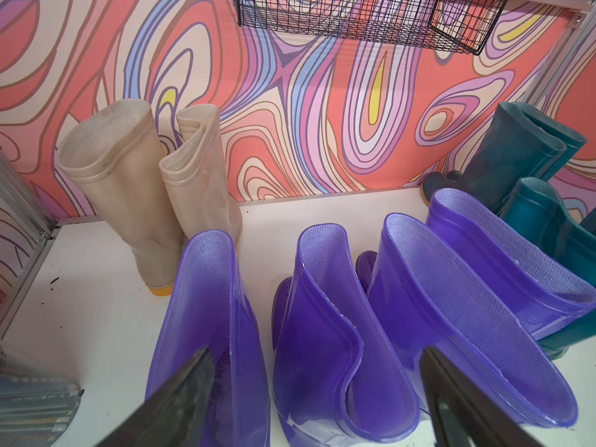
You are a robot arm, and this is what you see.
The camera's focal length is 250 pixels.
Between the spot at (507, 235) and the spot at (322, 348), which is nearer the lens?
The spot at (322, 348)
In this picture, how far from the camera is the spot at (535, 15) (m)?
0.51m
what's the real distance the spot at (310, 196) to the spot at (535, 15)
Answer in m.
0.64m
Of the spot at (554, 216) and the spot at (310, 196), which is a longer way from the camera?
The spot at (310, 196)
